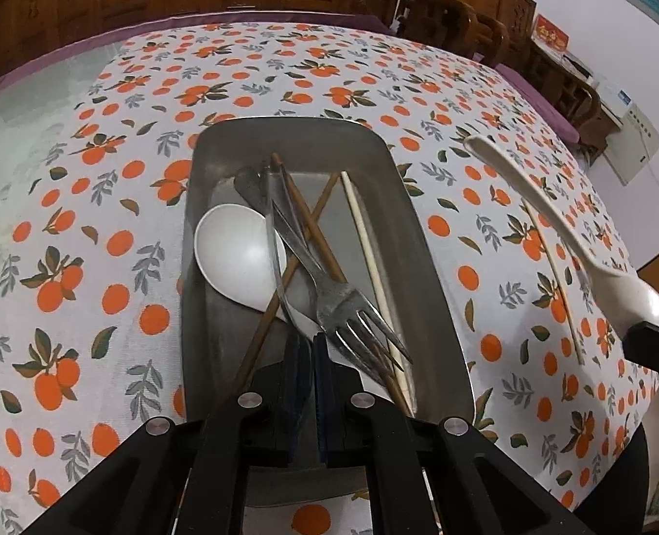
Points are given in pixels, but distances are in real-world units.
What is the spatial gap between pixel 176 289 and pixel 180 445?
0.12 m

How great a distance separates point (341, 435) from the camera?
0.230ft

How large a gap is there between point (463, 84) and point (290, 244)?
48.0cm

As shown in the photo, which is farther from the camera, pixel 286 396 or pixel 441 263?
pixel 441 263

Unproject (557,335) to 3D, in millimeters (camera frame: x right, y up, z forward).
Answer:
(211, -62, 212)

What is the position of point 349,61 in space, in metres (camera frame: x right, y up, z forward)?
(0.034, 0.301, 0.361)

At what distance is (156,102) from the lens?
9.73 inches

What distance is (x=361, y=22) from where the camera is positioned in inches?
31.82

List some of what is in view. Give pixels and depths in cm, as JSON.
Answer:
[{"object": "tray", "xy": [207, 326], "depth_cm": 15.7}, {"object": "knife", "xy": [271, 216], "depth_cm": 17.7}]

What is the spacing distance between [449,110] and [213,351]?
15.79 inches

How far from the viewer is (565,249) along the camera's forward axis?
10.68 inches

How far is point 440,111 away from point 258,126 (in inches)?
10.91

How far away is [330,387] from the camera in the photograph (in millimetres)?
89

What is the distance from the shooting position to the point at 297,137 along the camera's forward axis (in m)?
0.19

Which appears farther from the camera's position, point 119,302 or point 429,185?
point 429,185

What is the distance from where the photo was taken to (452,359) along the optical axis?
0.13m

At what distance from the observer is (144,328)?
150 millimetres

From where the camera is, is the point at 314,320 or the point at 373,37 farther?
the point at 373,37
